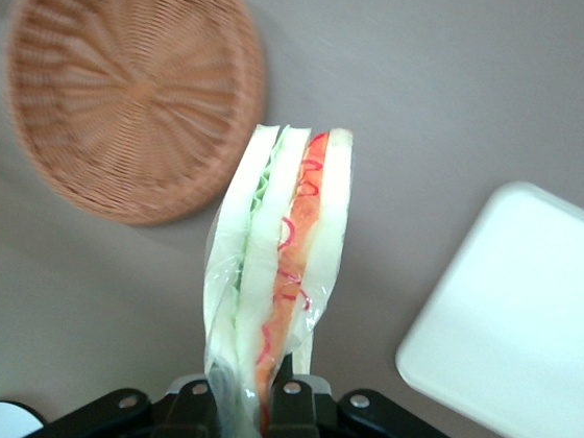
1. Is the sandwich seen at [280, 264] less than 0.1 m out from the lens? Return a boolean.
false
2. Work out how far the point at [500, 38] is from the camera's viewpoint. Tell me briefly.
The camera is separated from the point at [500, 38] by 0.422 m.
3. In this picture, how far from the camera is the point at [291, 290]? Tell me briefly.
The camera sees the point at [291, 290] at a depth of 0.136 m.
4. Give me the depth of the point at [186, 318]. Tell me briefly.
Measured from the camera, the point at [186, 318] is 0.519 m away.
